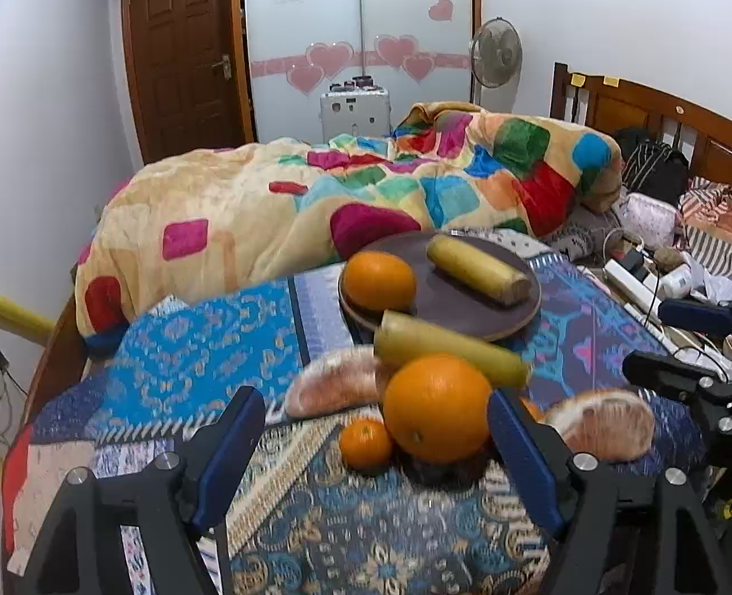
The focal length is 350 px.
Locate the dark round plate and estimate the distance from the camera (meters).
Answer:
(511, 315), 0.288 meters

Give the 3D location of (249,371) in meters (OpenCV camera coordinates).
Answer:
(-0.098, 0.061, 0.274)

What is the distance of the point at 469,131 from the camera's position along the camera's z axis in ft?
2.718

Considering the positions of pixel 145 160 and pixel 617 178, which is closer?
pixel 617 178

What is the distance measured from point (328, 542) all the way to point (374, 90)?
6.155 feet

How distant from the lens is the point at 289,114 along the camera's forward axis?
183.5cm

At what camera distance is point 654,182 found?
2.524 ft

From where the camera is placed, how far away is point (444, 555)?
14.5 cm

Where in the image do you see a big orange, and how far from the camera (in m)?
[437,408], 0.169 m

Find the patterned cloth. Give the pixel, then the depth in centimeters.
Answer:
(376,556), 15.0 centimeters

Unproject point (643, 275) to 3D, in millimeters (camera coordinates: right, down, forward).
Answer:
(605, -49, 576)

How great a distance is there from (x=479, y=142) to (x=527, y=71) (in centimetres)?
128.2

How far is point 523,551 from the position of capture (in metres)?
0.138

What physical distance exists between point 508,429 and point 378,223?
0.467 meters

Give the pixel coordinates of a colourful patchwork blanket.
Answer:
(376, 200)

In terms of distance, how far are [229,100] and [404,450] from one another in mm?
2675

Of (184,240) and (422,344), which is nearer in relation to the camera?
(422,344)

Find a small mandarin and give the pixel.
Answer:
(366, 445)

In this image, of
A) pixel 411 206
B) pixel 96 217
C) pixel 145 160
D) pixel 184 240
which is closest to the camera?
pixel 184 240

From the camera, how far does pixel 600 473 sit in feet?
0.199

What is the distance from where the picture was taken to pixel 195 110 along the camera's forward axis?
2088 mm

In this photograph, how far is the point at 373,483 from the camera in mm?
190
